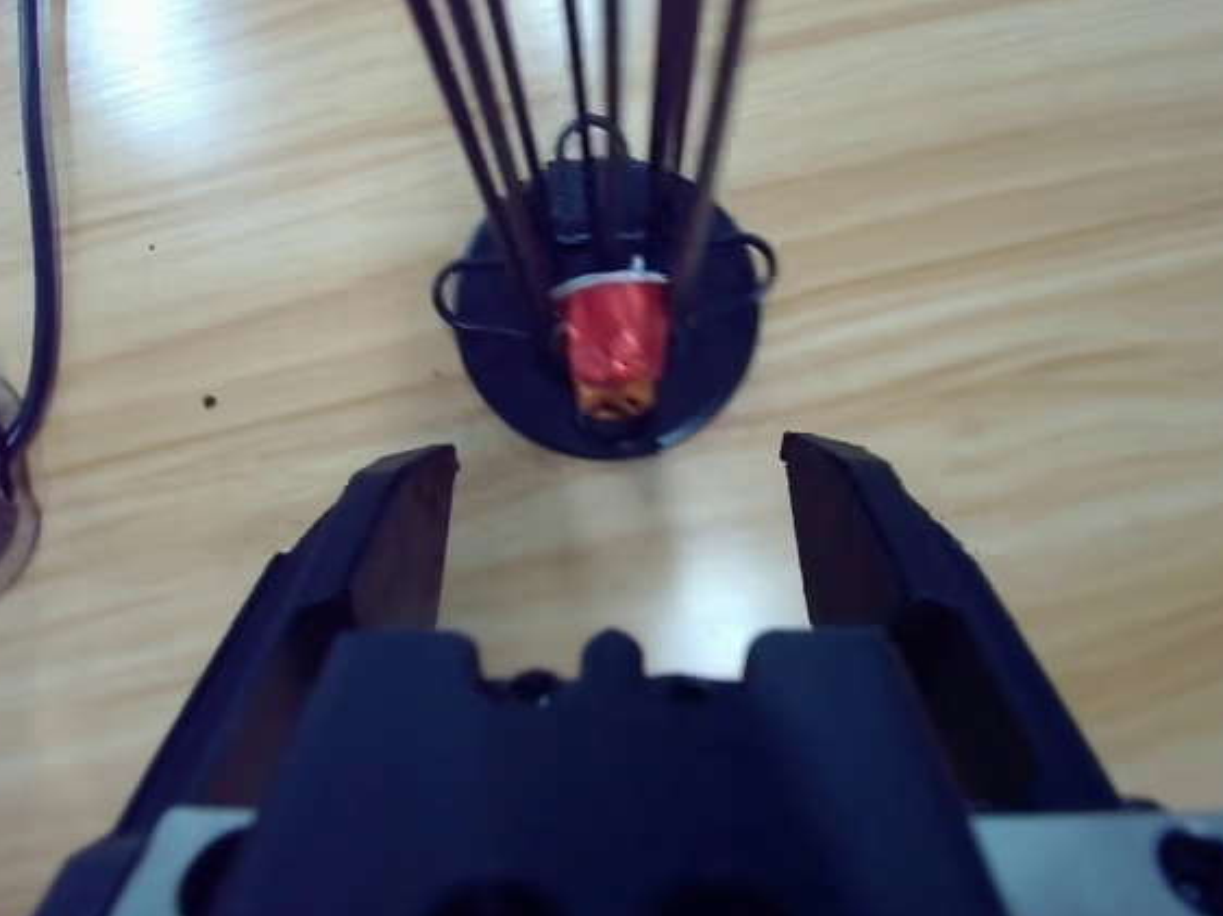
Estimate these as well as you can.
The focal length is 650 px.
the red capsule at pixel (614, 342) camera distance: 18.1 centimetres.
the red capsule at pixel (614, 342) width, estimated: 3.1 centimetres.
